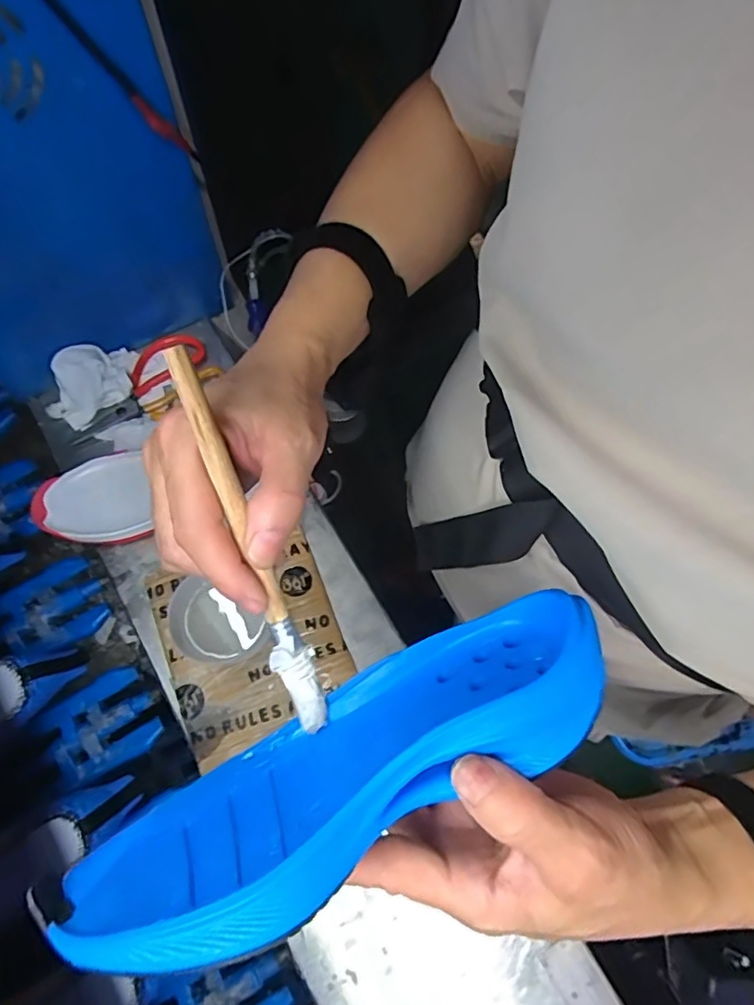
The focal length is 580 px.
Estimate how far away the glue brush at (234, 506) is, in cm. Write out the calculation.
Edge pixels: (164, 350), (321, 730)
Physical span parallel to the image plane ≈ 17.9 cm
Span in pixels = √((321 - 164)² + (730 - 350)²) = 411 px
Distance from the camera = focal length · physical span / span in pixels = 580 · 17.9 / 411 = 25.3 cm
